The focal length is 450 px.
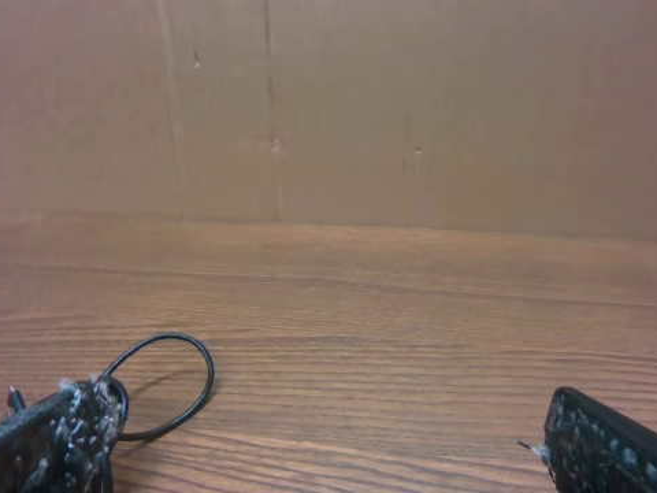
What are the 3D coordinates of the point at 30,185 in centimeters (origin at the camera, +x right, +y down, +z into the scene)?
(-46.3, -9.5, 69.0)

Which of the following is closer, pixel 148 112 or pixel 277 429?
pixel 277 429

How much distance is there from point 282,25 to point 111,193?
36.0 cm

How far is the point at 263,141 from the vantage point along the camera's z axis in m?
0.609

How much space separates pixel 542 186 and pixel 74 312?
0.575 meters

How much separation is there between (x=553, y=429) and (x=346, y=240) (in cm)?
50.6

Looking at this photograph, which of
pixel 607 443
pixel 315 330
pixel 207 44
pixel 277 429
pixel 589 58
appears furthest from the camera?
pixel 207 44

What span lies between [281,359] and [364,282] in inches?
5.87

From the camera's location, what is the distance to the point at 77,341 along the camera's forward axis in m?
0.411

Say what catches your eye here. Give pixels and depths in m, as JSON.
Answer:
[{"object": "plain cardboard backdrop", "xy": [445, 110], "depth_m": 0.558}]

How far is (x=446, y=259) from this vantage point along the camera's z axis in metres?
0.542

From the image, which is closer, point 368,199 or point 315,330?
point 315,330

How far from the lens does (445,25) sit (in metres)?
0.518

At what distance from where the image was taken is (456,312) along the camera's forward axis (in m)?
0.440

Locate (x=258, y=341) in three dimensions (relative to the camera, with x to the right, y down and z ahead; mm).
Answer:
(-64, 87, 406)

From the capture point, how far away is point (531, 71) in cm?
52.5

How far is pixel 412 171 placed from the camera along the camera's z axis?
597mm

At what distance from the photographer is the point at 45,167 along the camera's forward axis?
67.4cm
